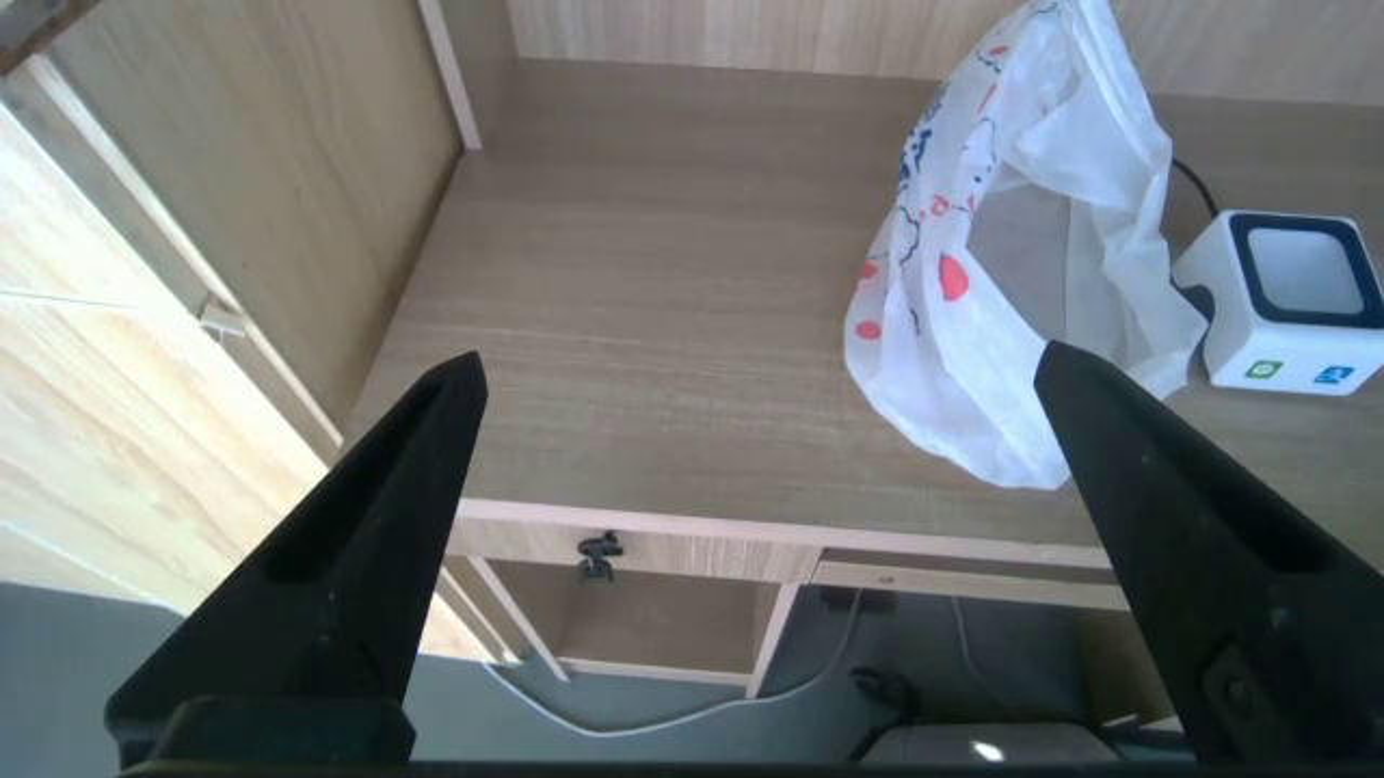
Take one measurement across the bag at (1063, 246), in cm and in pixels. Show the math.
Real span ~ 19.4 cm
Opposite edges: (898, 191), (1168, 282)
Apparent span = sqrt((1168 - 898)**2 + (282 - 191)**2) = 285 px
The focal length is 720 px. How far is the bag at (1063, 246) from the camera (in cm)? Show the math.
Depth = focal length * real span / apparent span = 720 * 19.4 / 285 = 49.0 cm
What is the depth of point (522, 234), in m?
0.55
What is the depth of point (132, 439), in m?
0.50
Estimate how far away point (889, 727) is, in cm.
100.2
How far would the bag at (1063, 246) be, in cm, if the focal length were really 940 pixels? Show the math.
Depth = focal length * real span / apparent span = 940 * 19.4 / 285 = 64.0 cm
